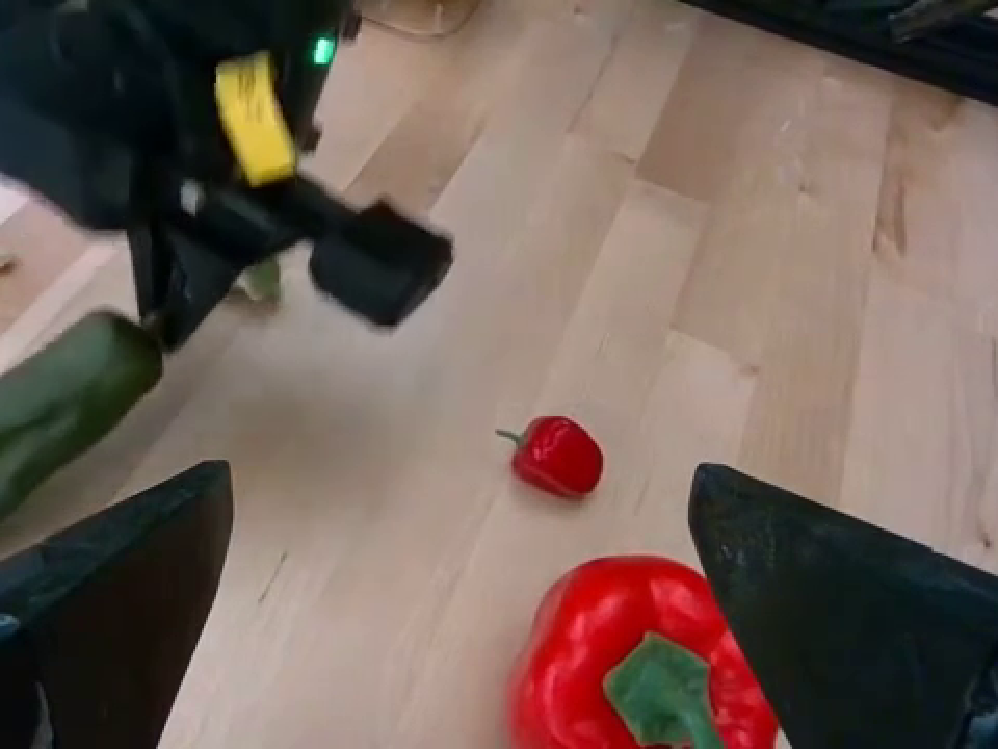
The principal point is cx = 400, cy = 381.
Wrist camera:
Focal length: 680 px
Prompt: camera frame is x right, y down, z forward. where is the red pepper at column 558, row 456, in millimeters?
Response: (64, 31, 276)

